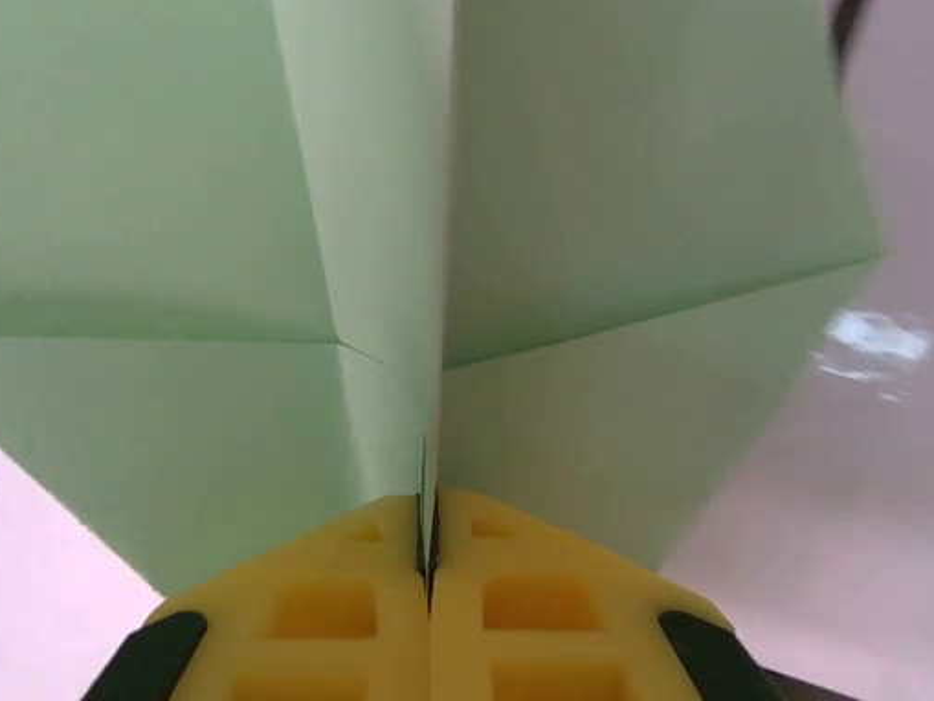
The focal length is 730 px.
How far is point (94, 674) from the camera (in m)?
0.117
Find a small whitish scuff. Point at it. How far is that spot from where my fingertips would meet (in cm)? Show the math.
Where the fingertips would meet: at (428, 535), depth ≈ 9.3 cm
Small whitish scuff: at (872, 347), depth ≈ 9.3 cm
Ahead = object depth - fingertip depth = 9.3 - 9.3 = 0.0 cm
Right of the fingertips ≈ 5.7 cm
Down from the fingertips ≈ -2.4 cm
Straight-line distance = √(ahead² + right² + down²) = √(0.0² + 5.7² + (-2.4)²) = 6.2 cm
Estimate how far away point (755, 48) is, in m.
0.089
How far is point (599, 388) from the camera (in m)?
0.098
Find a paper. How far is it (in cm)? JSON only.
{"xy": [255, 87], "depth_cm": 10.0}
